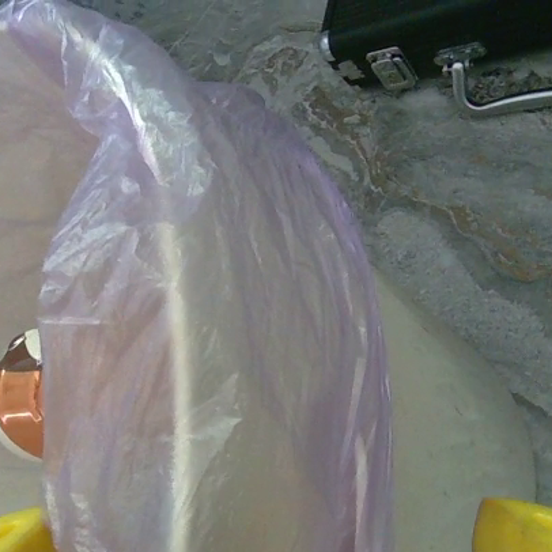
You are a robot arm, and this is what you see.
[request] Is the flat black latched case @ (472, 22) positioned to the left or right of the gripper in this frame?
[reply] right
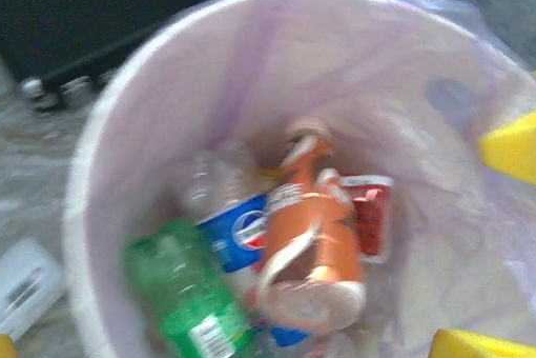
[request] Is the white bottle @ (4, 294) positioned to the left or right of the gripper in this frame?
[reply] left
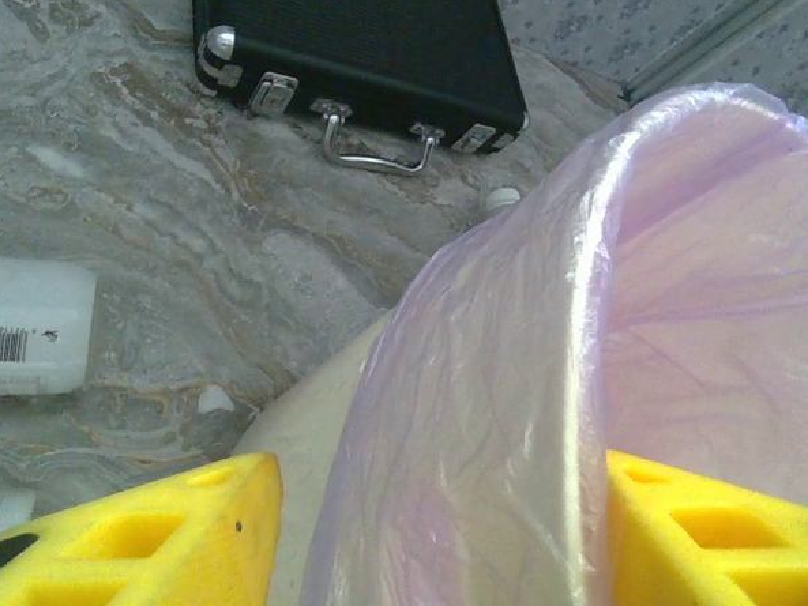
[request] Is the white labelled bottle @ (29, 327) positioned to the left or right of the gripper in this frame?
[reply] left
